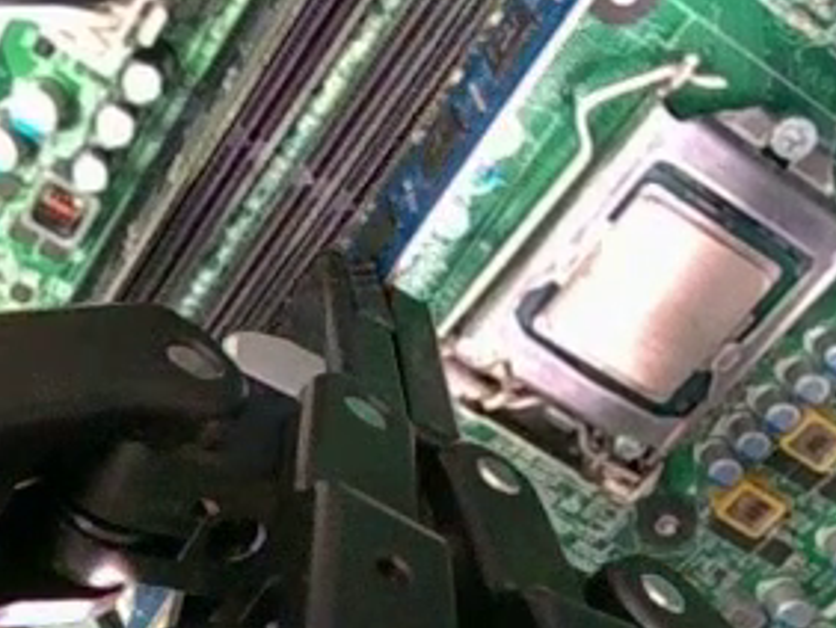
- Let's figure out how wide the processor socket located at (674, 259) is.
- 6.5 cm
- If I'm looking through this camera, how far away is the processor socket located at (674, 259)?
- 20.1 cm
